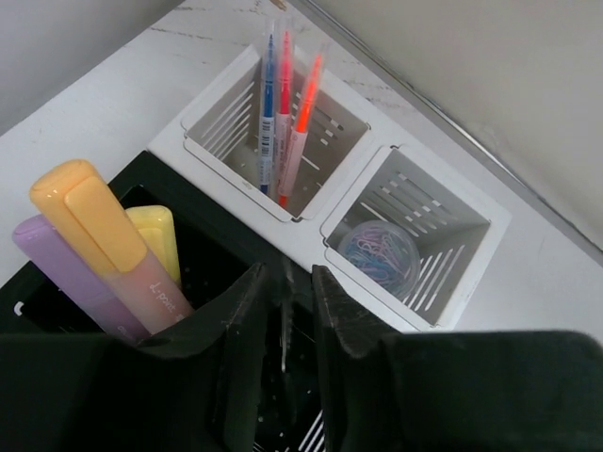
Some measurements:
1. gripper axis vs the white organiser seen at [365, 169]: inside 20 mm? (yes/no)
no
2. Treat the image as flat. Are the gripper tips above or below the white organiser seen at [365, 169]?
below
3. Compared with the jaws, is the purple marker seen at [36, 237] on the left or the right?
left
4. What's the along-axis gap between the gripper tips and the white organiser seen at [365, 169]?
76 mm
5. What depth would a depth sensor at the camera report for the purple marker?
138 mm
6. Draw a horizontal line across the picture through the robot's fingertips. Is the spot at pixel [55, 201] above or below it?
above
